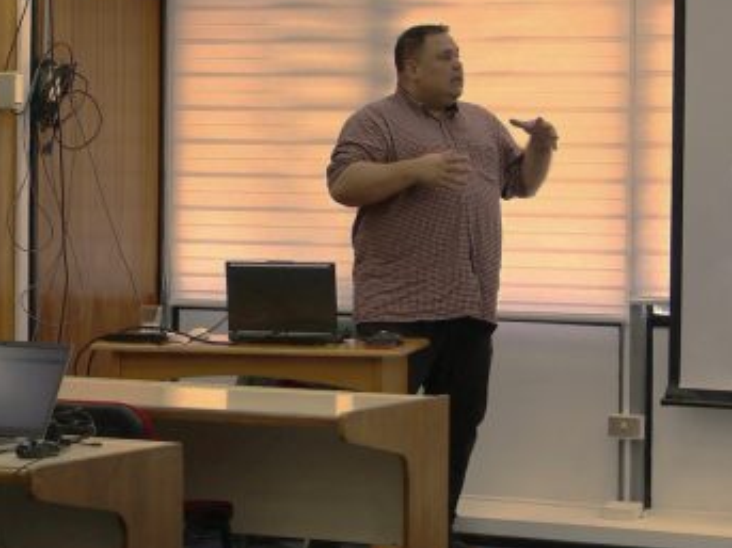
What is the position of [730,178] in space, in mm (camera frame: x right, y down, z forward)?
(1364, -360, 8931)

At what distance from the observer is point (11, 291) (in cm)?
915

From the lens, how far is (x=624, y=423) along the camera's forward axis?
9.14 meters

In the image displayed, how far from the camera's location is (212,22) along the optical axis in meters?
9.83

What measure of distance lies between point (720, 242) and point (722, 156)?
1.05ft

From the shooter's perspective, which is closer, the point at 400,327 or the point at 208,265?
the point at 400,327

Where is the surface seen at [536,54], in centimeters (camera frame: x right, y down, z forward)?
(67, -86, 928)

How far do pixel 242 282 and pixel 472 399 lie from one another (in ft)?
2.96

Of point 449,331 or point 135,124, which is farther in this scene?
point 135,124

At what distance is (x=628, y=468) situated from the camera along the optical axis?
919 centimetres

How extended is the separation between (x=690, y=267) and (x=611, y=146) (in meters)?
0.59

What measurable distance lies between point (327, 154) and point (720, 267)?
1.69 meters

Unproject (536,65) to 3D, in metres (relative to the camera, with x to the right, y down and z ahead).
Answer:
(0.67, -0.82, 9.28)

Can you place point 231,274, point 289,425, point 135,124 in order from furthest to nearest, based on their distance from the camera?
1. point 135,124
2. point 231,274
3. point 289,425

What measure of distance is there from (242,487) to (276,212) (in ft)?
9.46

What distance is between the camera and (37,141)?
920 centimetres

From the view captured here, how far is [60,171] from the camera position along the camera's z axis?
936 cm

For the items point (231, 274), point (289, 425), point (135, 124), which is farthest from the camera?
point (135, 124)

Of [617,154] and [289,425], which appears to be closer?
[289,425]

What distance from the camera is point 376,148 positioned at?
807 cm

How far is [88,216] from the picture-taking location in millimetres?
9536

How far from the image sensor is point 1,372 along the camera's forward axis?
5.59 m

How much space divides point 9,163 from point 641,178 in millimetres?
2439
